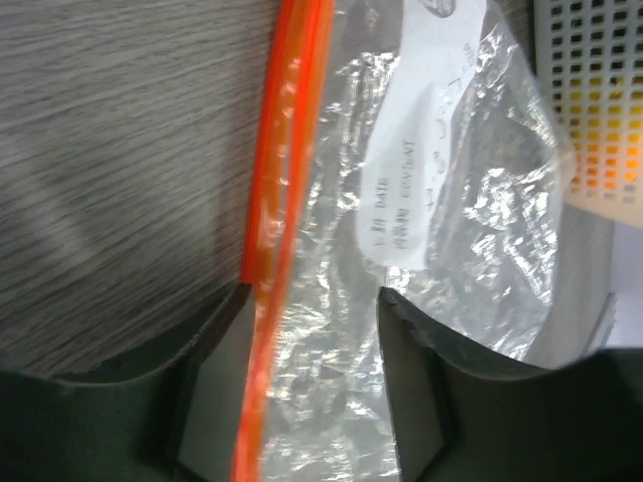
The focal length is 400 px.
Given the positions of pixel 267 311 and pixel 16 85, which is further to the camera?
pixel 267 311

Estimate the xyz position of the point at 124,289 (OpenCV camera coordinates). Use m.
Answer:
(-0.062, 0.014, 0.122)

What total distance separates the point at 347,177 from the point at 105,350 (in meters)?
0.107

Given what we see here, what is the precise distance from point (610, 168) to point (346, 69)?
262 millimetres

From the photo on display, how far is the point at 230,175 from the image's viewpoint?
0.142 metres

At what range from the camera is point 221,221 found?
0.142 meters

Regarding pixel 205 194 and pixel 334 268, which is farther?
pixel 334 268

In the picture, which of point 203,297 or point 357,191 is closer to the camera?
point 203,297

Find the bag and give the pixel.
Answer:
(452, 222)

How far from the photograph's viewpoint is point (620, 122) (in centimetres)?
28.2

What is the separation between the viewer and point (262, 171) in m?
0.146

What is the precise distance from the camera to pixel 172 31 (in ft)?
0.393

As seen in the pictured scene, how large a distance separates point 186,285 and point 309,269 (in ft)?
0.166

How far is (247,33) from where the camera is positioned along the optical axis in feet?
0.452

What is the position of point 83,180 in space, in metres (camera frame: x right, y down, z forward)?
(-0.067, -0.018, 0.109)

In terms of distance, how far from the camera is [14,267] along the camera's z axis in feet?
0.333

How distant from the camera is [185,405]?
0.083 metres

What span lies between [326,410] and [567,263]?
0.445m
